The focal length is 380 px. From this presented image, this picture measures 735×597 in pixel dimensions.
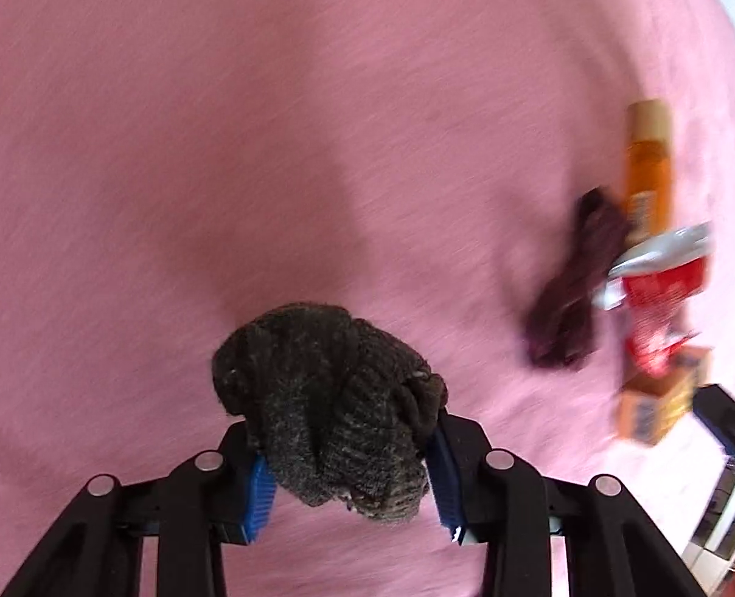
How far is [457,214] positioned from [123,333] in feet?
0.402

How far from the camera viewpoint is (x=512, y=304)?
0.150m

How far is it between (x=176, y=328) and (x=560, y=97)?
196 millimetres

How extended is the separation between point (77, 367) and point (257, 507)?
0.076 meters

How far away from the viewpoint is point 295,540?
0.128m

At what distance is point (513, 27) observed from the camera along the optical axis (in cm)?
13.5

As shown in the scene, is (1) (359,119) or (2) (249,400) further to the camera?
(1) (359,119)

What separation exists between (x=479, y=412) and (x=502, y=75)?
148mm

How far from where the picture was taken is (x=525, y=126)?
0.143m

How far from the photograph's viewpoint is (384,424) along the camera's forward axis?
0.084 m

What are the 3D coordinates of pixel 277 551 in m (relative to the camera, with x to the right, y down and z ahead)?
(-0.036, 0.104, 0.125)

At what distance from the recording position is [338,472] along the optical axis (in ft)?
0.271

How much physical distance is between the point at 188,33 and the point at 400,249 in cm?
10.7

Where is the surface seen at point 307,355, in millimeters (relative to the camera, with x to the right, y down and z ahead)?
(-14, 13, 86)

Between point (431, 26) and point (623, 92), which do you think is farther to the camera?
point (623, 92)

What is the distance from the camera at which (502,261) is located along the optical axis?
0.145 m

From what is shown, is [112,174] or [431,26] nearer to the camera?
[112,174]

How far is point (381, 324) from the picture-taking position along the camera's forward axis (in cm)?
12.9

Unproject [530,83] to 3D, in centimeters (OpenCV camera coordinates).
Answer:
(7.7, -10.0, 14.1)

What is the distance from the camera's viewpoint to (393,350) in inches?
3.68

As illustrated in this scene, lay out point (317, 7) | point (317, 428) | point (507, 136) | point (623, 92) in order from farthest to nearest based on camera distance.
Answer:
point (623, 92), point (507, 136), point (317, 7), point (317, 428)

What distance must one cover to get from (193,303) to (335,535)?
0.362 ft

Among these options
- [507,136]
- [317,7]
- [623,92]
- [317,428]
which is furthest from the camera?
[623,92]
